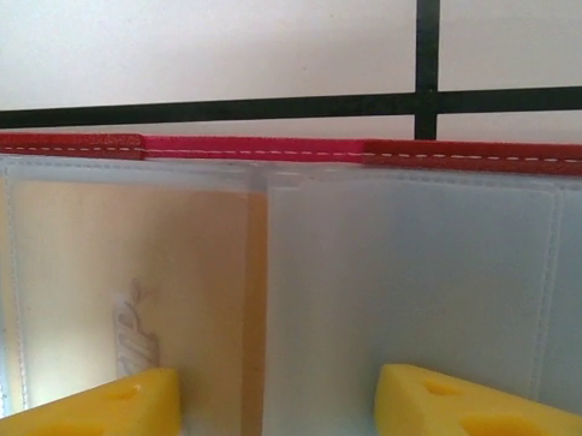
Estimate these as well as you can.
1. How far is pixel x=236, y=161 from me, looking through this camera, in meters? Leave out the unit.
0.089
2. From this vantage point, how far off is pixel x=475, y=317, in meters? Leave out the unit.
0.082
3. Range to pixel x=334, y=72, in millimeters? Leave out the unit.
88
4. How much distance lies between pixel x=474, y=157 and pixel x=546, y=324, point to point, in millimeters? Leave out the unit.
30
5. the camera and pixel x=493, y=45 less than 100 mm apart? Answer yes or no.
Yes
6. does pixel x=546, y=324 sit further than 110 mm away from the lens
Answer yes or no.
No
